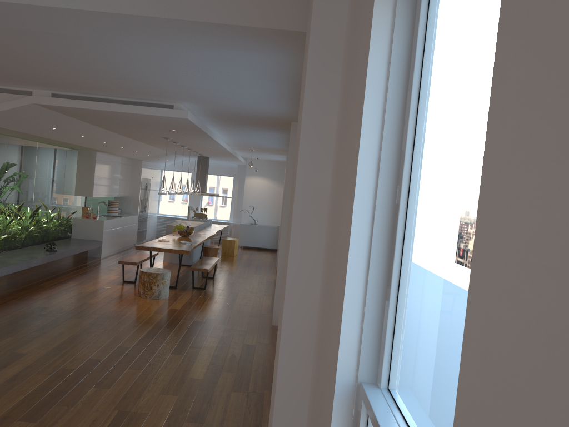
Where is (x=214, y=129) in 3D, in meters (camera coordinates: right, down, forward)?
(-1.17, -1.39, 8.21)

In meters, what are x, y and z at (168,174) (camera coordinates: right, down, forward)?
(-3.72, -1.25, 15.77)

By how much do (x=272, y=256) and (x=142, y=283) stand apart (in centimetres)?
641

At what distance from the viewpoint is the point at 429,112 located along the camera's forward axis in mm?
1026

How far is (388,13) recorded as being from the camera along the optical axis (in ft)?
3.79

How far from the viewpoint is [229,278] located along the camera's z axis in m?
9.69

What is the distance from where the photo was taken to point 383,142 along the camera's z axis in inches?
45.7

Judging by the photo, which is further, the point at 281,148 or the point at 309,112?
the point at 281,148

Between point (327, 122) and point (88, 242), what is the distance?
948 cm

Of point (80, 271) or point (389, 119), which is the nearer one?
point (389, 119)

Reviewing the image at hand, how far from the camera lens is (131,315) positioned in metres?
6.41

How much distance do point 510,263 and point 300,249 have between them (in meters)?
1.44

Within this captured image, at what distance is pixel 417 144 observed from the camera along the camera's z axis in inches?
43.2

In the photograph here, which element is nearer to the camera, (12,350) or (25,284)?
(12,350)

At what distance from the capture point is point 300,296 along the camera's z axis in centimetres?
180

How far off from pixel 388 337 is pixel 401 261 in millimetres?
180

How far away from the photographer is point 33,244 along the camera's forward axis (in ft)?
29.5

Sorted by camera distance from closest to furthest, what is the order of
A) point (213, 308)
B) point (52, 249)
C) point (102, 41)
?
point (102, 41) < point (213, 308) < point (52, 249)

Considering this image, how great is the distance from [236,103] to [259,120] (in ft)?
3.88

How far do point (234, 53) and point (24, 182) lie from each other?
258 inches

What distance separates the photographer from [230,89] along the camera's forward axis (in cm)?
471

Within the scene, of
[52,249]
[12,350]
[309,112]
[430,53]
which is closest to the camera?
[430,53]

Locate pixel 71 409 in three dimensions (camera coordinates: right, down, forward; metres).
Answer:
(-1.60, 1.48, 3.71)
